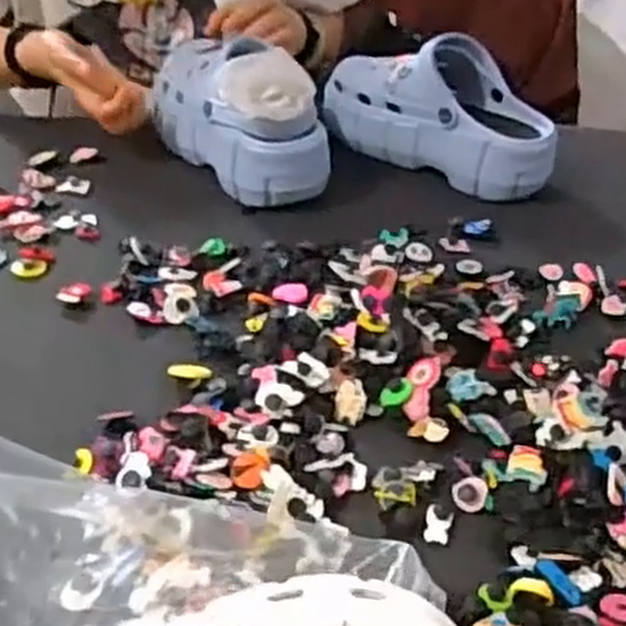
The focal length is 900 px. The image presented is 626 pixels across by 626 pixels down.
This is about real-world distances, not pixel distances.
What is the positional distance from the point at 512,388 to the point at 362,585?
0.287 metres

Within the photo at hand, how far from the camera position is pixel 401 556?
466 millimetres

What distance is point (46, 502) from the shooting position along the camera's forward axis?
50.4 cm

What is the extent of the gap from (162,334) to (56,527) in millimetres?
225

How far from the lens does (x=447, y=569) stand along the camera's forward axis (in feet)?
1.690

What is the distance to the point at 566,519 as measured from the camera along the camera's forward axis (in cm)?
54.1

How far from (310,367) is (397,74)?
40.9 cm

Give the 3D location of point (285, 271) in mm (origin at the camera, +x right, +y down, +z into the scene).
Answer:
(-23, -34, 773)

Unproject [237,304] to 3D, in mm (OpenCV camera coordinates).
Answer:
(-60, -6, 738)

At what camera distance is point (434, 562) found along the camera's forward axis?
52.1cm

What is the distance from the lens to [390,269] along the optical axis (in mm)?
739

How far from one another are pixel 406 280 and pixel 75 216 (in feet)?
1.013

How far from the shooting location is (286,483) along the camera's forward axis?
554mm

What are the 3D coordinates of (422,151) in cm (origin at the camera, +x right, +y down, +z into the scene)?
(11.2, -16.2, 91.6)

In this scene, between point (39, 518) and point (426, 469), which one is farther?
point (426, 469)

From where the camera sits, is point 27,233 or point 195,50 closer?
point 27,233

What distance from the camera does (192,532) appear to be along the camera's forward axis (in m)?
0.519

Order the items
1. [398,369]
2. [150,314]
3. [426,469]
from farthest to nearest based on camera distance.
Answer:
[150,314] → [398,369] → [426,469]

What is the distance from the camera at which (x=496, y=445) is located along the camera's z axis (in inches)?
23.57

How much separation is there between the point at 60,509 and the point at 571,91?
1.597 meters

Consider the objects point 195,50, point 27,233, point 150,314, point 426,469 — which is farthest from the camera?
point 195,50

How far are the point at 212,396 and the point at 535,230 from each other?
39.9 cm
